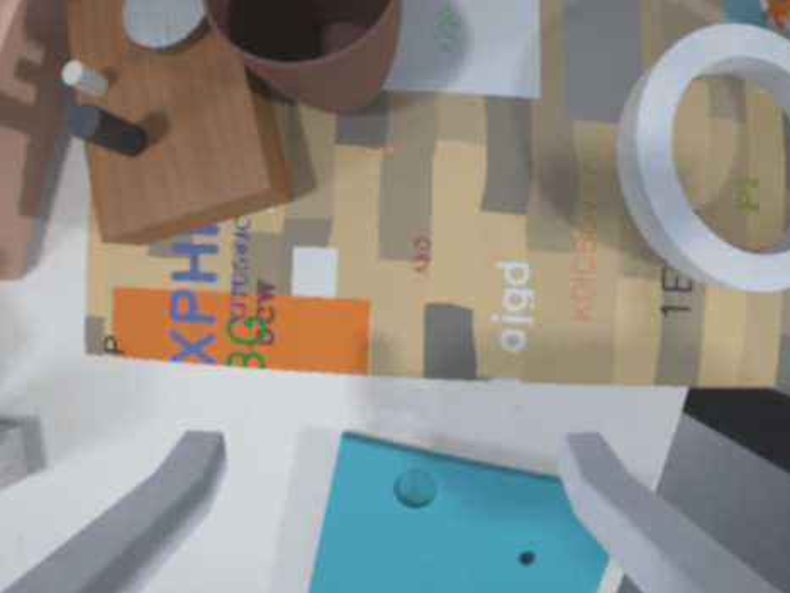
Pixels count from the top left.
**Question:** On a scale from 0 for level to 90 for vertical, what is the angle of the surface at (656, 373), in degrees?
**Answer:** around 0°

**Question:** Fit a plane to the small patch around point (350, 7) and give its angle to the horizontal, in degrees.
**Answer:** around 80°

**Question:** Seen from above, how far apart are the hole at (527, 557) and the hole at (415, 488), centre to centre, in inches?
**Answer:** around 2 in

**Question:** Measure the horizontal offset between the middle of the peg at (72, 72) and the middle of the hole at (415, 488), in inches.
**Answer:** around 7 in

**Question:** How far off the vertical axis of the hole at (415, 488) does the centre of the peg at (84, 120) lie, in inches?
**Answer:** around 6 in

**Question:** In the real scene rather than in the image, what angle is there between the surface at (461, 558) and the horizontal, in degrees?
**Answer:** around 0°

